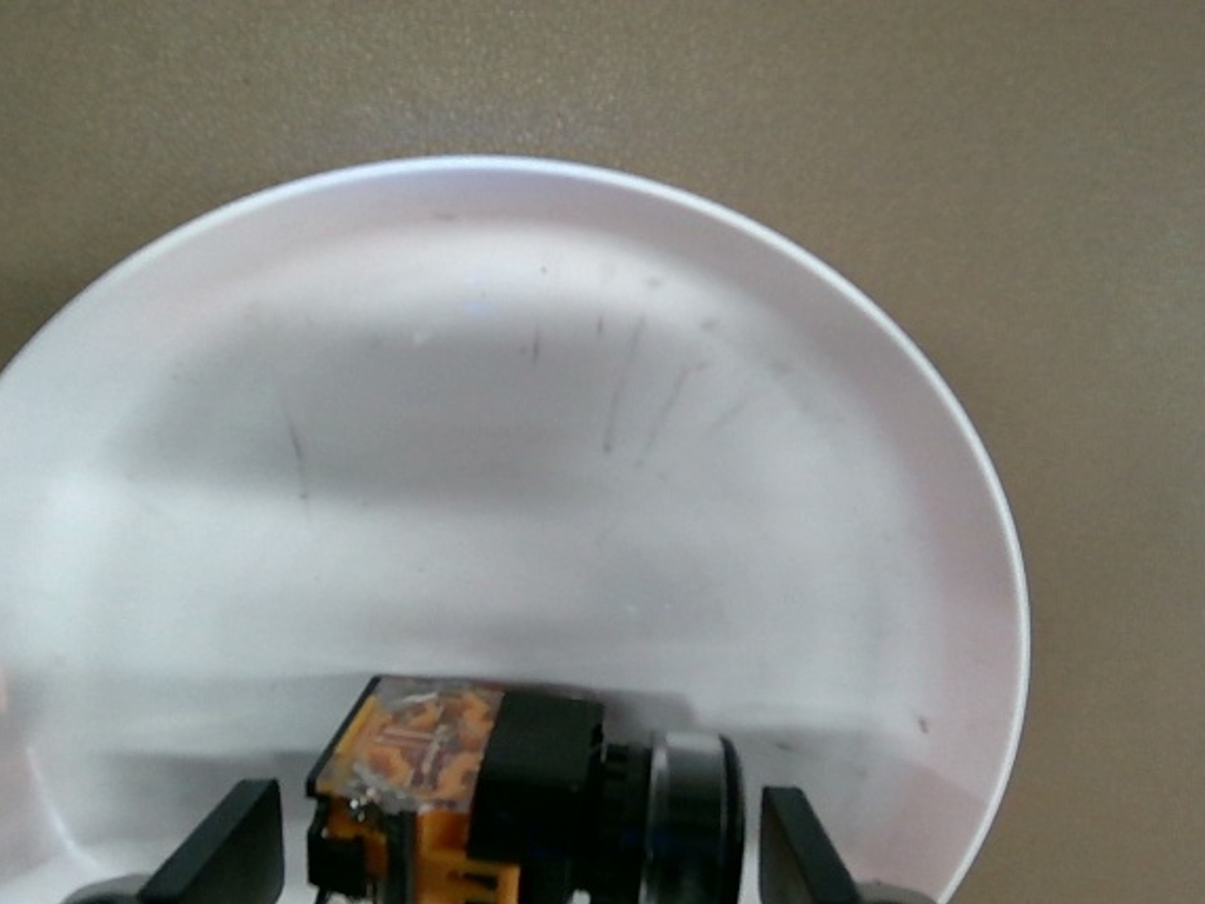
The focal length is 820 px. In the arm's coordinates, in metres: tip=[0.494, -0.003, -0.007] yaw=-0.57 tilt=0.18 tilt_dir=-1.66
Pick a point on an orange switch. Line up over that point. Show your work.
Orange switch: at (515, 812)
Spot straight below the gripper: (529, 806)
Error right in the picture ≈ -0.003 m
Error up in the picture ≈ 0.024 m
Picture right, in the arm's axes = (cos(yaw), sin(yaw)) = (cos(-0.57), sin(-0.57)) = (0.842, -0.540)
Picture up, in the arm's axes = (-sin(yaw), cos(yaw)) = (0.540, 0.842)
Move = error right × picture right + error up × picture up = -0.003 × (0.842, -0.540) + 0.024 × (0.540, 0.842) = (0.010, 0.022) m
Target = tip + move = (0.494, -0.003) + (0.010, 0.022) = (0.504, 0.019) m
Length of the move = √(0.010² + 0.022²) = 0.024 m
Lined up before the move (within 0.02 m)? 0.024 ≥ 0.02, so no
